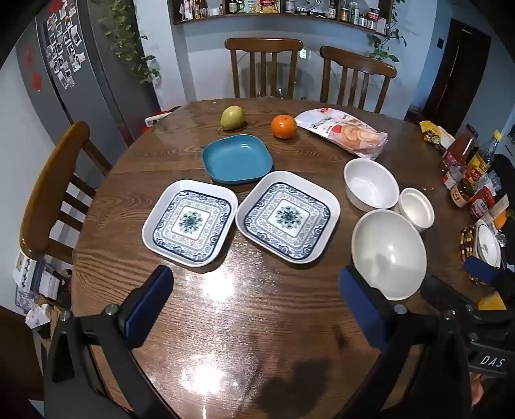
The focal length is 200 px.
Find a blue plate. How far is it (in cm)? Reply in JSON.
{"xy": [237, 159], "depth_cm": 39.3}
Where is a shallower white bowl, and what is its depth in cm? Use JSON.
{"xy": [414, 205], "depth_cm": 29.2}
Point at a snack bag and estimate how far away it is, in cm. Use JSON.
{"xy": [338, 127], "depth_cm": 40.2}
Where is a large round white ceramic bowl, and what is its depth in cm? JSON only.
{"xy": [387, 246], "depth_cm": 28.4}
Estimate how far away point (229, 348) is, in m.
0.218
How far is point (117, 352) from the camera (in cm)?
4.2
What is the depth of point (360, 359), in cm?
19.6
